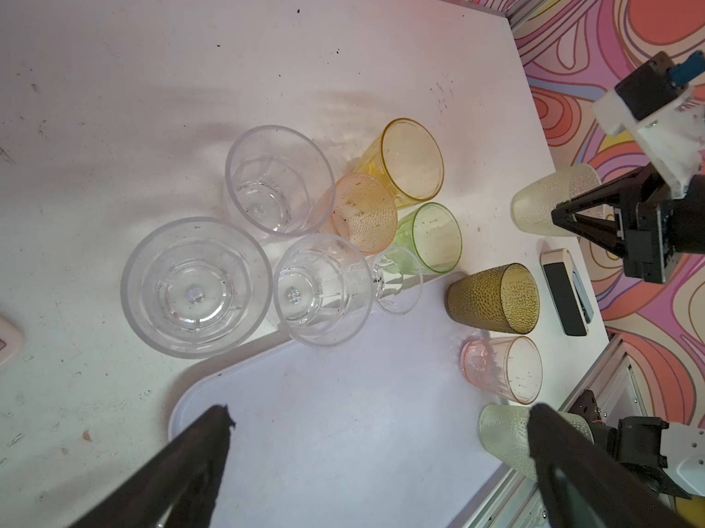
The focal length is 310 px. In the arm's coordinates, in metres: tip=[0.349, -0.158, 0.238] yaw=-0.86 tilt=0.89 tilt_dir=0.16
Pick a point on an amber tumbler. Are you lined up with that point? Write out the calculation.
Amber tumbler: at (491, 300)
Where the gripper would land, going straight down: (239, 367)
Offset right in the image: about 0.246 m
Offset up in the image: about 0.060 m
Image right, in the arm's axes = (cos(yaw), sin(yaw)) = (cos(-0.86), sin(-0.86)) = (0.652, -0.758)
Image up, in the arm's axes = (-sin(yaw), cos(yaw)) = (0.758, 0.652)
Move = offset right * image right + offset up * image up = 0.246 * (0.652, -0.758) + 0.060 * (0.758, 0.652) = (0.206, -0.147) m
New position = tip + move = (0.349, -0.158) + (0.206, -0.147) = (0.555, -0.305) m
Length of the move = sqrt(0.206^2 + (-0.147)^2) = 0.253 m
Lined up (within 0.02 m)? 0.253 >= 0.02, so no
